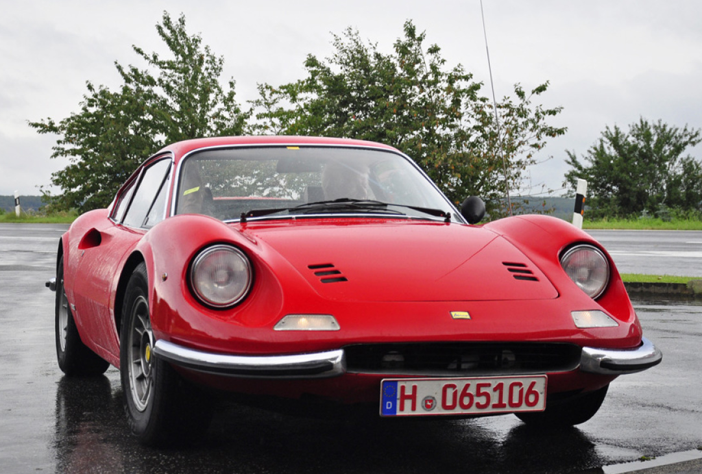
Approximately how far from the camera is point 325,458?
354 centimetres

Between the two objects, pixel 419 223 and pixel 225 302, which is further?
pixel 419 223

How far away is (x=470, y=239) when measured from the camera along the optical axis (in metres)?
3.95

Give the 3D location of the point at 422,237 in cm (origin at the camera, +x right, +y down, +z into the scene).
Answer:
(30, 0, 387)

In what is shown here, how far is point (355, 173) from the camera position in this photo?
4689 millimetres

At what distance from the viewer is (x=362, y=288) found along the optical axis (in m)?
3.33

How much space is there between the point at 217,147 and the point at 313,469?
1839mm

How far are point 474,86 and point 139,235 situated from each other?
53.0 feet

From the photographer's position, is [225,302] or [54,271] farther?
[54,271]

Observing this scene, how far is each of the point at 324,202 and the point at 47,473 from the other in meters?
1.70

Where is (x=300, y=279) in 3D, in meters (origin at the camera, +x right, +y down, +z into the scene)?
(-0.18, 0.15, 3.33)

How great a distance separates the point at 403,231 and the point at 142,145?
34468 millimetres

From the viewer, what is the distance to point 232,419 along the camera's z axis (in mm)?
4238

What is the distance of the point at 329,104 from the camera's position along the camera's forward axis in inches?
837

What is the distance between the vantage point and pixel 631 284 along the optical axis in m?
10.6

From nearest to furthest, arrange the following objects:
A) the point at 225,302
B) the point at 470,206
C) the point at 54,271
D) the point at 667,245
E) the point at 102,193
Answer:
the point at 225,302 → the point at 470,206 → the point at 54,271 → the point at 667,245 → the point at 102,193

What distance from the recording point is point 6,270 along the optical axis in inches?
513

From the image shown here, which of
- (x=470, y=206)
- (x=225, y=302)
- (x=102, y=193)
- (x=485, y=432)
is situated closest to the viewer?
(x=225, y=302)

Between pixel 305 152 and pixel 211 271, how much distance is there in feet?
4.84

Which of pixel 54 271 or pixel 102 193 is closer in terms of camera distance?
pixel 54 271

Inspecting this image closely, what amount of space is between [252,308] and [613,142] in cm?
4954

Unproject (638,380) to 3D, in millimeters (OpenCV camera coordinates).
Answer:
(1633, 815, 5260)

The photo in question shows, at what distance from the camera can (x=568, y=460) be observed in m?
3.55
